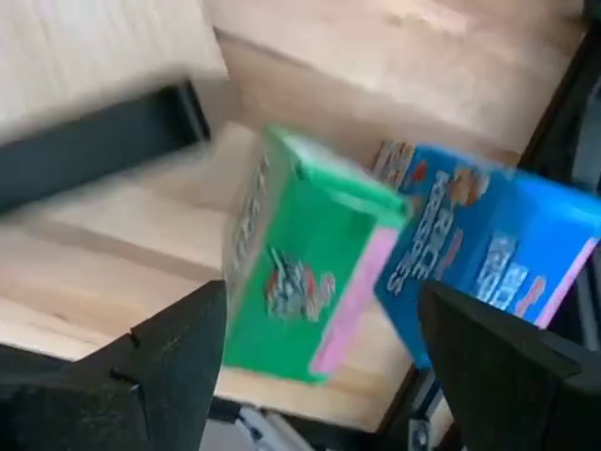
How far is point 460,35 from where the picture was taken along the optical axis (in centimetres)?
22.8

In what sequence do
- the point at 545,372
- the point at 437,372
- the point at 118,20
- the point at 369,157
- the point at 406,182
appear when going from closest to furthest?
the point at 545,372
the point at 437,372
the point at 118,20
the point at 406,182
the point at 369,157

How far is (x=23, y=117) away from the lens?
7.06 inches

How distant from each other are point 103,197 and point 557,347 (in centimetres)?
23.9

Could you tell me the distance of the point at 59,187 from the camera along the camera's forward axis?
0.212 metres

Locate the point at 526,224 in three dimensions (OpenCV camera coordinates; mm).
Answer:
(70, 0, 128)

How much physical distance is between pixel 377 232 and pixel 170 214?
0.159 m

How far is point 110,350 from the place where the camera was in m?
0.065

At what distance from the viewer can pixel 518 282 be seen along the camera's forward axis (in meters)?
0.133

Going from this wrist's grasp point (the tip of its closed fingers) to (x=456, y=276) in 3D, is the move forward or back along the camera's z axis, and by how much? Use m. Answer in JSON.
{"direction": "forward", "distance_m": 0.032}

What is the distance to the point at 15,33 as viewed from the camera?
0.169 meters

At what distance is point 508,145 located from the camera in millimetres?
252

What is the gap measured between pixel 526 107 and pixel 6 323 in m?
0.359

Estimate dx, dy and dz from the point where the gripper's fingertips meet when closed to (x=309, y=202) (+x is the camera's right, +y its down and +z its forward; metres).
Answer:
(-0.005, -0.026, 0.014)

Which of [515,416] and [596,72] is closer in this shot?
[515,416]

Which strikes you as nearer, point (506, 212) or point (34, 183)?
point (506, 212)

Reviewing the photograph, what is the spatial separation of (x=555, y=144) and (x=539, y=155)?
0.037 ft

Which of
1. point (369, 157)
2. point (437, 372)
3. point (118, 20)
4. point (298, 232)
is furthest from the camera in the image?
point (369, 157)

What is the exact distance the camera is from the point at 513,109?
0.245m

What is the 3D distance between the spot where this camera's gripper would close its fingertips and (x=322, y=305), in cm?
2.6

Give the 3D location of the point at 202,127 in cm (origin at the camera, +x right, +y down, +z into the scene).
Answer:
(-4.9, -4.9, 20.0)

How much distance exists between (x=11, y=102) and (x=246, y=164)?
0.118m

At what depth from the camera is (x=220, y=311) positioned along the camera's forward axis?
0.311 feet

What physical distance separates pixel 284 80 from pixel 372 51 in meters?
0.051

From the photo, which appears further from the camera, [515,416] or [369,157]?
[369,157]

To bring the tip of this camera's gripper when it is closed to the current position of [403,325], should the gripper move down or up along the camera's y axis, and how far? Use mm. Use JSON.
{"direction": "down", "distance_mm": 22}

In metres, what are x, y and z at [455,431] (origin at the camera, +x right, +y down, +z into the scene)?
(0.120, 0.161, 0.316)
